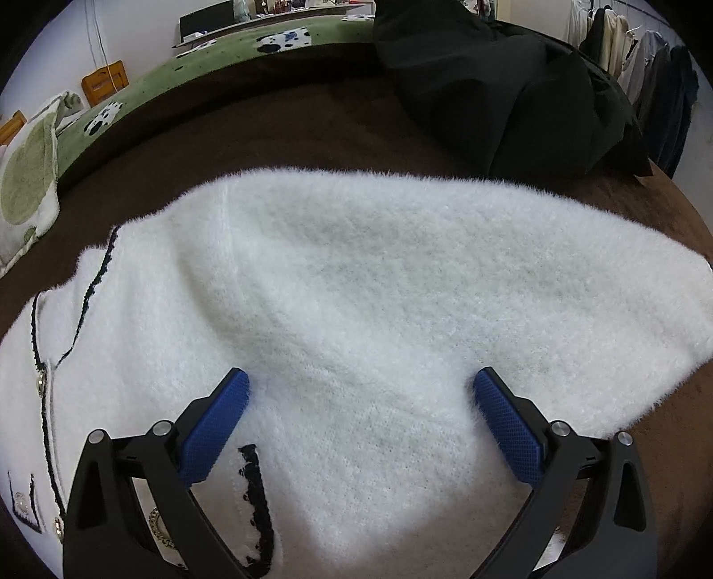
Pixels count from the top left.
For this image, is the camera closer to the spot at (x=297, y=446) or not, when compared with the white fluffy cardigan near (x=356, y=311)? yep
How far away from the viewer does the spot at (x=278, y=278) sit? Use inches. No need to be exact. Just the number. 5
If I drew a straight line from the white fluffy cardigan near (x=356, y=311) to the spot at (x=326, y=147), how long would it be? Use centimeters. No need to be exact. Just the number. 19
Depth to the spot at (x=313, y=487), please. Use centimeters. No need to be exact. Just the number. 7
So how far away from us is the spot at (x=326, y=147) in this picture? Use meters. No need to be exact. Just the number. 0.22
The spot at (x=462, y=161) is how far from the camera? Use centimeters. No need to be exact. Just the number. 18
